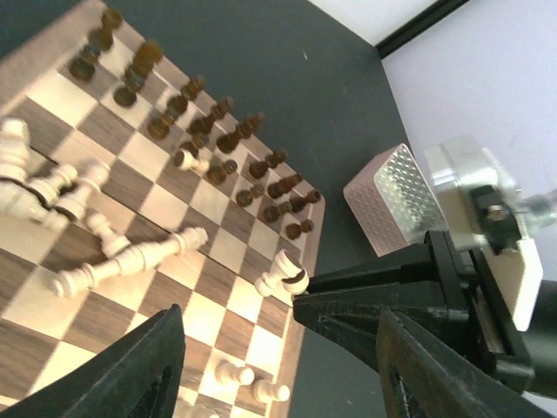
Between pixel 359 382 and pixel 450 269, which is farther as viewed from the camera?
pixel 359 382

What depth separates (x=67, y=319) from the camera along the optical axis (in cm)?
18.7

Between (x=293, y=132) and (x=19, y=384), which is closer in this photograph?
(x=19, y=384)

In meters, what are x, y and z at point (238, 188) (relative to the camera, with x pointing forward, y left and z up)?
(0.308, 0.037, 0.020)

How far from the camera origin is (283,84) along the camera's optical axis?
45.9cm

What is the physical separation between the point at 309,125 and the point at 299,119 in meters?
0.020

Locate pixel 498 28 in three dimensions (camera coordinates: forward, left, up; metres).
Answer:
(0.665, -0.430, 0.360)

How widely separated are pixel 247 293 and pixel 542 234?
601 mm

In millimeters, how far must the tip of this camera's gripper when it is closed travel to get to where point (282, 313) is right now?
208

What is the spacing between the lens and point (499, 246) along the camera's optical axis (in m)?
0.135

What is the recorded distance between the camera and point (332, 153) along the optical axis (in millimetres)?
489

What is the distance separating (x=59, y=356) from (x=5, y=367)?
2.2 centimetres

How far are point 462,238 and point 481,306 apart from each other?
0.040 m

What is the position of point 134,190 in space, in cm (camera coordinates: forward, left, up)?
(23.7, 10.2, 1.5)

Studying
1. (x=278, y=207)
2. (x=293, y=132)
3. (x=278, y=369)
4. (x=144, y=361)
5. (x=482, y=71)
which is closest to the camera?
(x=144, y=361)

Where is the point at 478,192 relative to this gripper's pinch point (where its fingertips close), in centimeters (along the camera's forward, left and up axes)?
(3.6, -7.6, 4.0)

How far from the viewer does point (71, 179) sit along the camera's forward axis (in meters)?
0.202

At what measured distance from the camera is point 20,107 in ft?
0.668

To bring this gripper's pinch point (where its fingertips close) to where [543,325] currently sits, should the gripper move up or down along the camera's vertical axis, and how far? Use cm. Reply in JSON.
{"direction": "down", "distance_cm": 1.9}

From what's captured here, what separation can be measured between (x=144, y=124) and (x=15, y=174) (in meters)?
0.100

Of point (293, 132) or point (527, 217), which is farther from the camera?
point (293, 132)

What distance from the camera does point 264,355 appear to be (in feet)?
0.883

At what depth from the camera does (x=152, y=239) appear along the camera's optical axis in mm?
235

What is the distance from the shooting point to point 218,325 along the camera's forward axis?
250mm

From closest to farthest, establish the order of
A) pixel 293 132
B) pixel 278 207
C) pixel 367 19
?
pixel 278 207
pixel 293 132
pixel 367 19

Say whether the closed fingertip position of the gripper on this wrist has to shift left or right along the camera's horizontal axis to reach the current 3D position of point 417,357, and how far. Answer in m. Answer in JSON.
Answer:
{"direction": "right", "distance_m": 0.027}

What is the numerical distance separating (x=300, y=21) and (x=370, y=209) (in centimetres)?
33.7
